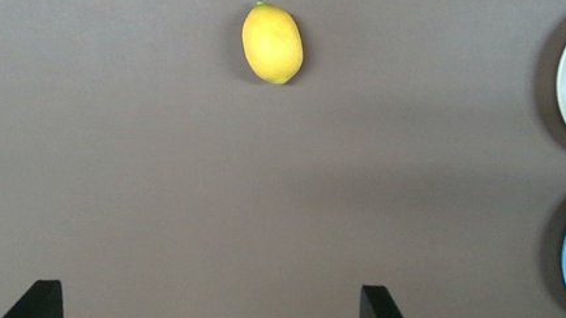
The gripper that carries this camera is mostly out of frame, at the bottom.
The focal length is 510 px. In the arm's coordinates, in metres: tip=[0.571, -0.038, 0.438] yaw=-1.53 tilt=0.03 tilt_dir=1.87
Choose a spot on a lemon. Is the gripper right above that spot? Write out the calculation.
Lemon: pixel (273, 47)
Where the gripper would land: (248, 135)
Gap right in the picture ≈ 0.029 m
Gap up in the picture ≈ 0.101 m
Picture right, in the arm's axes = (cos(yaw), sin(yaw)) = (cos(-1.53), sin(-1.53)) = (0.041, -0.999)
Picture up, in the arm's axes = (-sin(yaw), cos(yaw)) = (0.999, 0.041)
Move = gap right × picture right + gap up × picture up = 0.029 × (0.041, -0.999) + 0.101 × (0.999, 0.041) = (0.102, -0.025) m
New position = tip + move = (0.571, -0.038) + (0.102, -0.025) = (0.673, -0.063) m
Distance to move = √(0.102² + (-0.025)²) = 0.105 m
Lined up (within 0.02 m)? 0.105 ≥ 0.02, so no
